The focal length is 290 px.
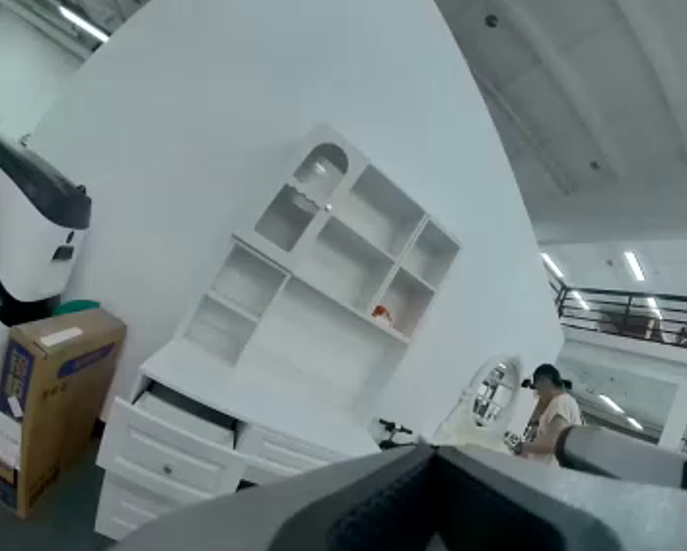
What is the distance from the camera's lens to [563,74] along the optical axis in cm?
313.6

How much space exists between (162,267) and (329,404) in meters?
1.070

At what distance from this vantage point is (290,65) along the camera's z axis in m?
1.500

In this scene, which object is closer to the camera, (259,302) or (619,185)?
(259,302)

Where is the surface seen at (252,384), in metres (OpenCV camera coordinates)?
(-0.400, 0.450, 1.224)

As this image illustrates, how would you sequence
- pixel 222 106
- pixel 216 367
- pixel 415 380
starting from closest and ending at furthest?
1. pixel 216 367
2. pixel 222 106
3. pixel 415 380

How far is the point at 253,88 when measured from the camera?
1.464m

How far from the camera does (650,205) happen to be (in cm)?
286.3

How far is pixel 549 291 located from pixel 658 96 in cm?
382.7

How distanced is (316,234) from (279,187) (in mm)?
252

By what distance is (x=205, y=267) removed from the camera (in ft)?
4.711

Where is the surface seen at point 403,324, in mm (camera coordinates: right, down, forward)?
(320, 264, 1553)

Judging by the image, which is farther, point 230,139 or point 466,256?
point 466,256

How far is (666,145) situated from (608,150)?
978 millimetres

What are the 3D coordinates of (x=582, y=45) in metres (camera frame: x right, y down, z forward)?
(3.041, -3.393, 2.660)

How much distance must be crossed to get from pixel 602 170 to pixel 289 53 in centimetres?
515.5

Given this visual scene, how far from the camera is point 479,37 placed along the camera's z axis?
353.1 cm

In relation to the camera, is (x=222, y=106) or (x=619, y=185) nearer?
(x=222, y=106)

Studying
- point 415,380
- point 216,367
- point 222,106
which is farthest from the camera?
point 415,380

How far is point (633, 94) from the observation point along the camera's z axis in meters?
2.571

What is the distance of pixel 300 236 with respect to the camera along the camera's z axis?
1293 millimetres

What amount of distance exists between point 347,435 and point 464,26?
5.375 m

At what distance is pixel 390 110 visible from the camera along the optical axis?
1640 mm
